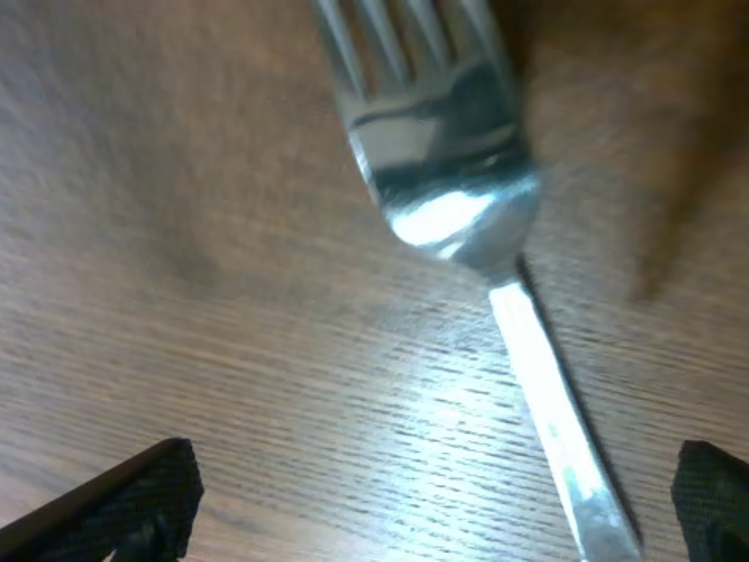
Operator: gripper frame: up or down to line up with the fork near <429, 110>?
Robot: Up
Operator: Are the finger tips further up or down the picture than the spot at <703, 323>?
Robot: Down
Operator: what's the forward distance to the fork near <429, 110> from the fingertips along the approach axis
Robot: 22 millimeters
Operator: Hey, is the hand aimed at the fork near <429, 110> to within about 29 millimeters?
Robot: No
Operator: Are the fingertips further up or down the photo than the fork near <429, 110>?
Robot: Down
